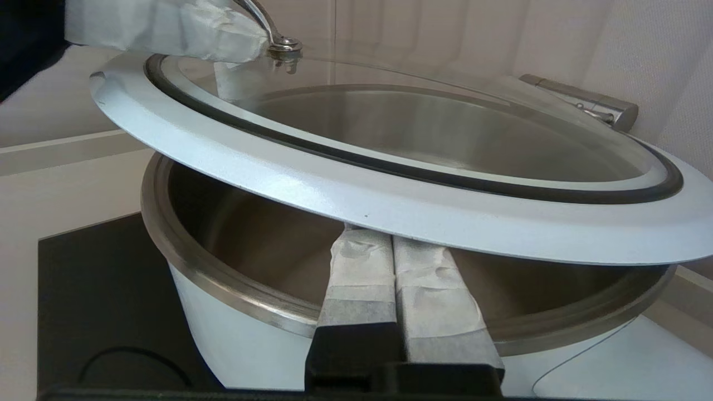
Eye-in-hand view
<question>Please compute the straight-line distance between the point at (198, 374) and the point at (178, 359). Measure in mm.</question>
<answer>20 mm.</answer>
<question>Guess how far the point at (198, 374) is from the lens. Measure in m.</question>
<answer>0.224 m.</answer>
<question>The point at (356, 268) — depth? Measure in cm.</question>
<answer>9.0 cm.</answer>
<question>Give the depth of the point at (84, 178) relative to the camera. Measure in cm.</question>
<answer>42.6 cm.</answer>
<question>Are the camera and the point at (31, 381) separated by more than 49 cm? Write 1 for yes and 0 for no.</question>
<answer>0</answer>
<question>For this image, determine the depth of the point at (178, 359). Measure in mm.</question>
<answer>233 mm.</answer>
